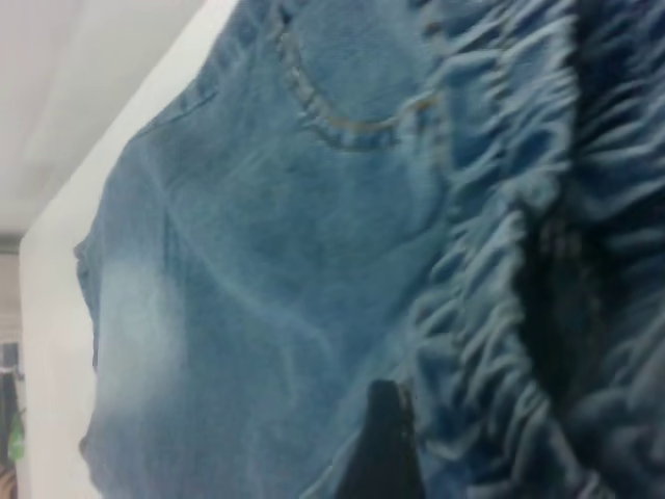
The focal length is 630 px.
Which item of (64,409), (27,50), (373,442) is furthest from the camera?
(64,409)

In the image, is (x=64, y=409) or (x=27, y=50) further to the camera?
(x=64, y=409)

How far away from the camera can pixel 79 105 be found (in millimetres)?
605

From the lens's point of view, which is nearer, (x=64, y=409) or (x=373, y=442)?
(x=373, y=442)

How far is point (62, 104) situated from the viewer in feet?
1.97

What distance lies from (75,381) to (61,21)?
1.127 feet

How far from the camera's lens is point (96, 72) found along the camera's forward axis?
1.796 feet

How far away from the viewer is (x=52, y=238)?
0.73 m

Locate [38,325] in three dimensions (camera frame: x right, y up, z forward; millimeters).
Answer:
(-354, -86, 782)

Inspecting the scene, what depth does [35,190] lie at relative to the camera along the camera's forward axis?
32.69 inches

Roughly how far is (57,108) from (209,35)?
28.1 cm

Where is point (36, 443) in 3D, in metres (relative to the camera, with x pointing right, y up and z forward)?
(-0.360, -0.233, 0.791)

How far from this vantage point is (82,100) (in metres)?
0.60

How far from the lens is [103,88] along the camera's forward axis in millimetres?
577

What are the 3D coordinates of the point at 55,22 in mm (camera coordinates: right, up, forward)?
(-202, 173, 473)

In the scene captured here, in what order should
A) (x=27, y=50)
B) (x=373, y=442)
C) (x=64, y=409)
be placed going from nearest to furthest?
(x=373, y=442)
(x=27, y=50)
(x=64, y=409)

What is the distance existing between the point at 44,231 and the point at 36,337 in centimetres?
13.4

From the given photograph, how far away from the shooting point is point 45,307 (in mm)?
755

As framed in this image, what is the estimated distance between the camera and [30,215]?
0.93m

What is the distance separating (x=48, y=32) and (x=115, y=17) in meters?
0.06

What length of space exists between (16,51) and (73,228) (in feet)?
0.67
